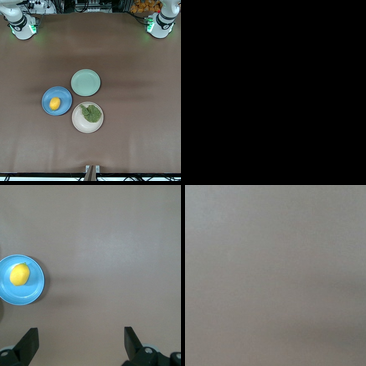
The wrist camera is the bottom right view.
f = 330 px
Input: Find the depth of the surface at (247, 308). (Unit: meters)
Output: around 0.619 meters
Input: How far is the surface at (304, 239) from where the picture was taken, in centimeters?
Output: around 60.6 centimeters
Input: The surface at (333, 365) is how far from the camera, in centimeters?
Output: around 64.0 centimeters
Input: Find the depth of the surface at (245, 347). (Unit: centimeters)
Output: around 62.9 centimeters
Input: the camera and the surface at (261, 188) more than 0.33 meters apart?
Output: yes
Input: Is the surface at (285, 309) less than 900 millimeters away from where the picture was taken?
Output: yes
